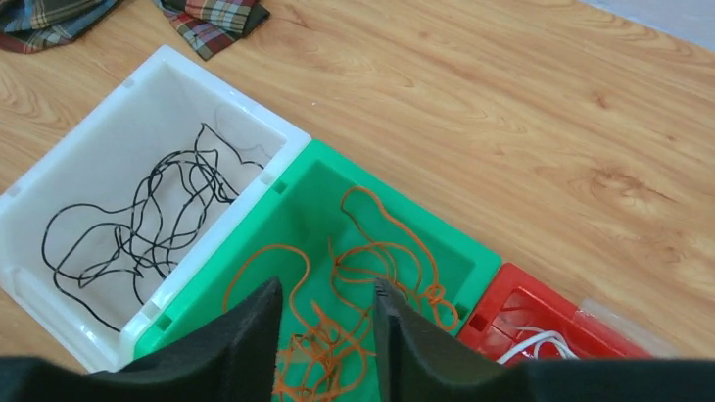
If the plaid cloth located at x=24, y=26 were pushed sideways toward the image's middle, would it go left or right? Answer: right
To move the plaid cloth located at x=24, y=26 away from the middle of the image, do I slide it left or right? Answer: left
